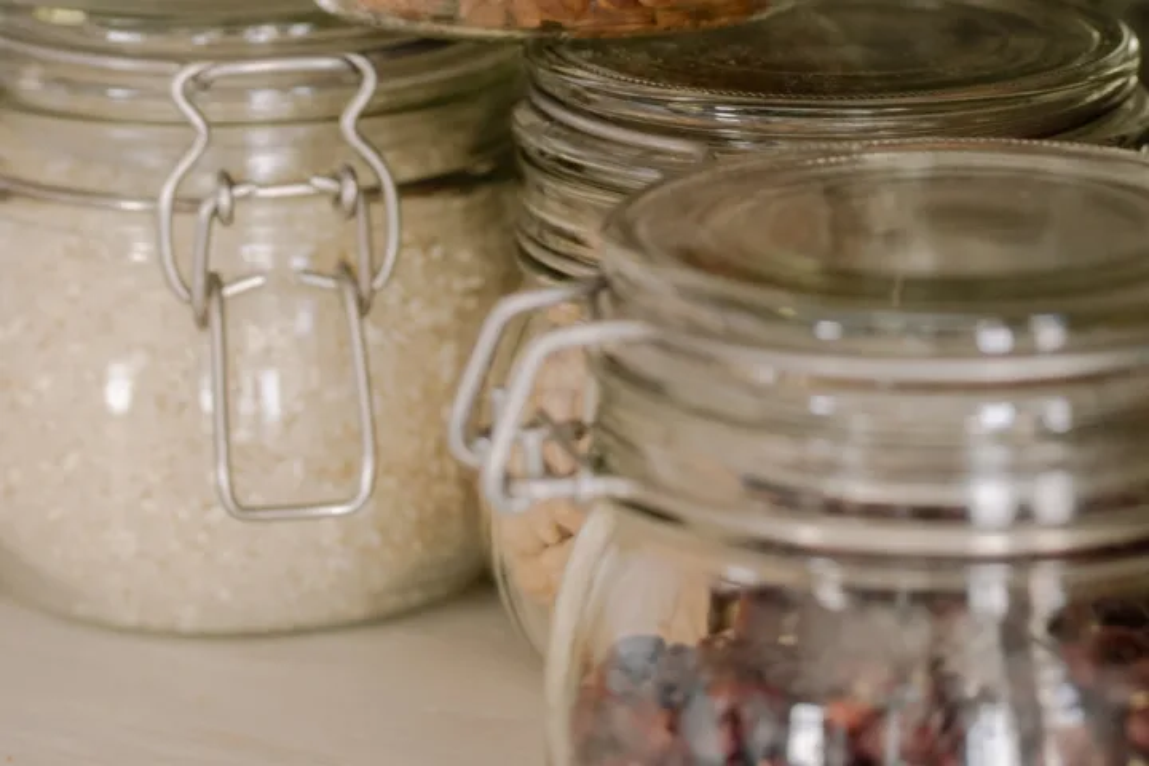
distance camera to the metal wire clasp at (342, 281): 46.2 cm
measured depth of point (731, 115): 42.4 cm
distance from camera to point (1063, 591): 34.7 cm
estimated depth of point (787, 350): 33.4 cm
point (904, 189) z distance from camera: 38.1 cm
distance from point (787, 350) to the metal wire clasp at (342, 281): 14.6 cm
